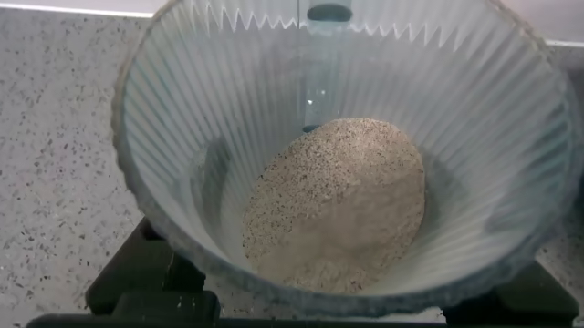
Is the spot at pixel (111,211) less than 10in from the camera?
Answer: yes
between the spot at pixel (568,290) and the spot at pixel (86,56) which is further from camera
Answer: the spot at pixel (86,56)
Estimate the distance from the camera to the spot at pixel (561,247).
Answer: about 7in
